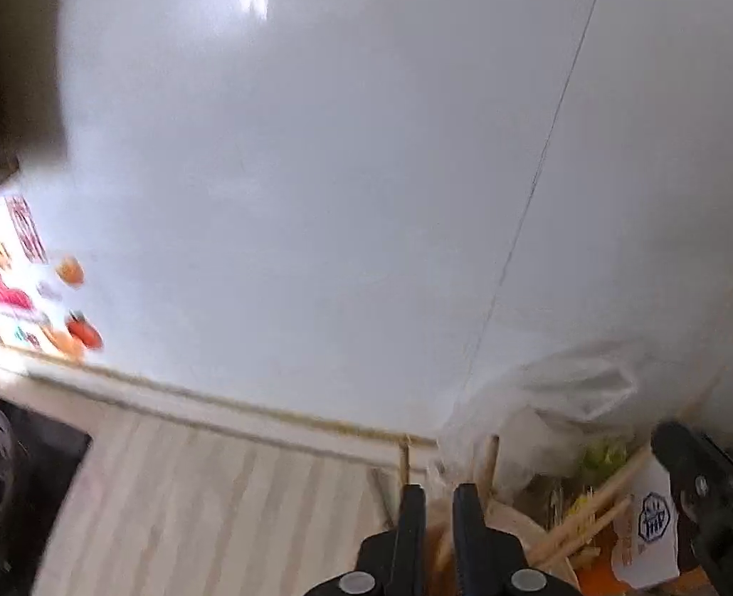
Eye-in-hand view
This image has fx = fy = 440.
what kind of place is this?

Looks like a kitchen counter against a wall

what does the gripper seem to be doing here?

It seems to be reaching for, or placing, a wooden stick or utensil at a round holder.

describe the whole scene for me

A dark two-fingered gripper is over a round container with wooden sticks, near a clear plastic bag and some packaged items in the lower right. Behind them is a shiny pale wall with a thin dark seam, and fruit and vegetable stickers at the left edge. The surface below has pale stripes, with a black object at the lower left.

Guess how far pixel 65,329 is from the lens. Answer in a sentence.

The depth of pixel 65,329 is 46.2 centimetres.

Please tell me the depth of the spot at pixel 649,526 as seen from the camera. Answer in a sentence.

Seen from the camera, the spot at pixel 649,526 lies at a depth of 25.3 centimetres.

